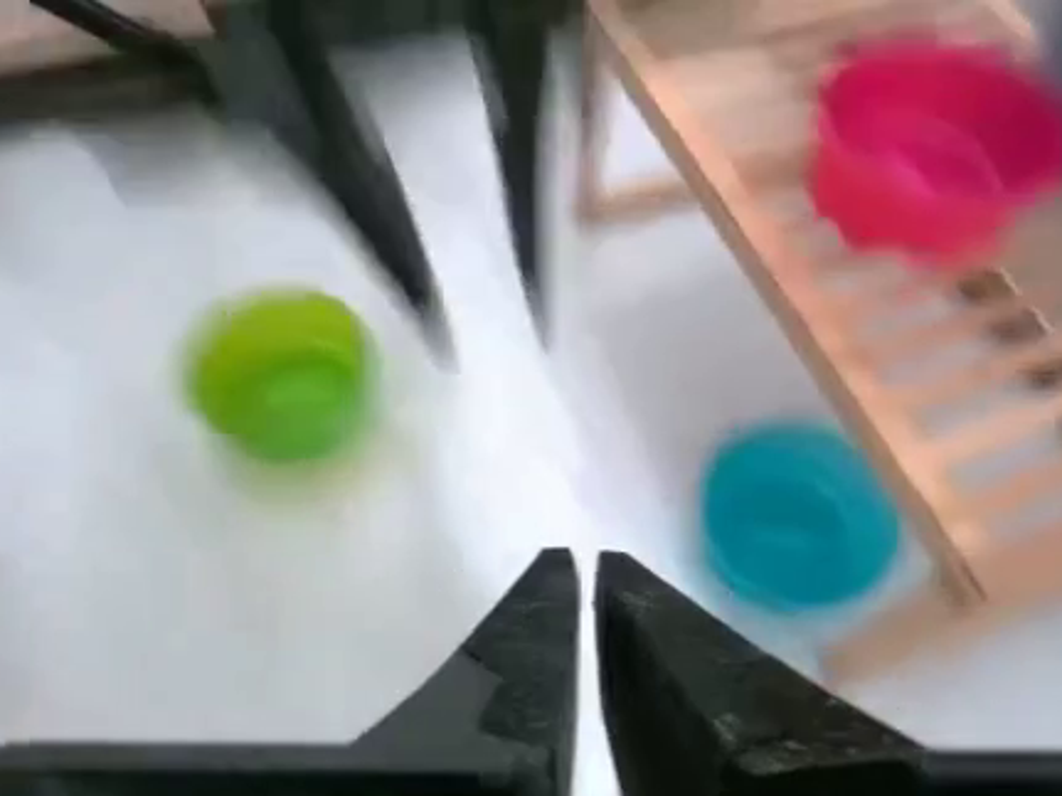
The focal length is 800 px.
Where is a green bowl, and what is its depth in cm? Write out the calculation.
Pixel: (282, 346)
Edge pixels: (186, 375), (370, 375)
Size in the image = 370 - 186 = 184 px
True size ≈ 12.6 cm
Distance from the camera = focal length · true size / size in the image = 800 · 12.6 / 184 = 54.8 cm
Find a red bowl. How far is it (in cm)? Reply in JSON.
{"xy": [949, 134], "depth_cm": 40.3}
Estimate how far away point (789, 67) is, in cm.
49.0
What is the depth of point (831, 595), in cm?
47.0
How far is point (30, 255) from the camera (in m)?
0.638
